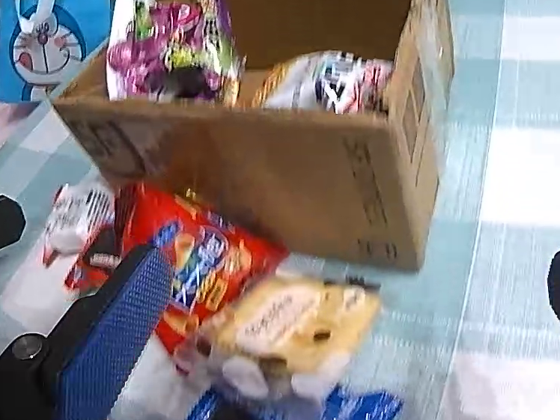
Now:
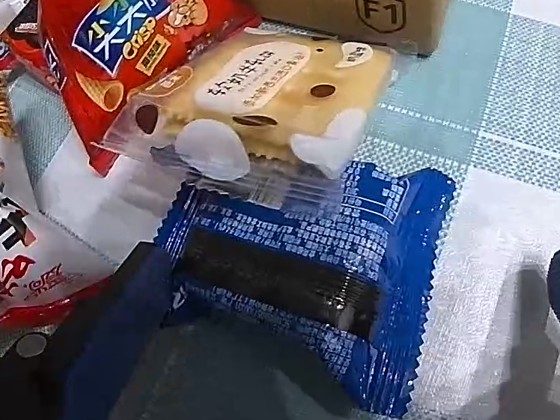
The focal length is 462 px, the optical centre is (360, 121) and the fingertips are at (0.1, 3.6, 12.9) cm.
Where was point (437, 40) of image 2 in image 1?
[423, 258]
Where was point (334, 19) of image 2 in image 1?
[345, 253]
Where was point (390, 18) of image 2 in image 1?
[385, 253]
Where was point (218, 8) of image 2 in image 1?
[258, 253]
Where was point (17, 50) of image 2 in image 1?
[93, 277]
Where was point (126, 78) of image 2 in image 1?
[199, 313]
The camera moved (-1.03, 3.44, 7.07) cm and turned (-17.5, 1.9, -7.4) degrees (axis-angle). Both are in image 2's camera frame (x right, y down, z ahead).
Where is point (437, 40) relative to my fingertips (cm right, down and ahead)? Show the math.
Match in image 1: (423, 258)
Lens distortion: too large to triangulate
Estimated depth: about 18.0 cm
Right of the camera = (x - centre x) * depth / focal length = (437 - 360) * 18.0 / 462 = 3.0 cm
Down from the camera = (y - centre y) * depth / focal length = (40 - 121) * 18.0 / 462 = -3.2 cm
From the fingertips = (right, down, depth) - fingertips = (3.0, -3.2, 18.0) - (0.1, 3.6, 12.9) = (2.9, -6.8, 5.1) cm
Between the fingers? no
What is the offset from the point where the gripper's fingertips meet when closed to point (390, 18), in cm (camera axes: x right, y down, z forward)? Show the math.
Match in image 1: (385, 253)
Lens distortion: small
Corrected for the turn = (385, 253) rotated by (17.5, -1.9, 7.4) degrees = (361, 110)
Disparity in y = 110 - 18 = 92 px
Pixels from centre = 110 - 121 = -11 px
Depth = (focal length * move down - pixels from centre * move ahead) / disparity = (462 * 3.44 - (-11) * 7.07) / 92 = (1589.28 - (-77.77)) / 92 = 1667.05 / 92 = 18.1 cm
Right of the camera = (x - centre x) * depth / focal length = (390 - 360) * 18.1 / 462 = 1.2 cm
Down from the camera = (y - centre y) * depth / focal length = (18 - 121) * 18.1 / 462 = -4.0 cm
From the fingertips = (right, down, depth) - fingertips = (1.2, -4.0, 18.1) - (0.1, 3.6, 12.9) = (1.1, -7.6, 5.2) cm
Between the fingers? no
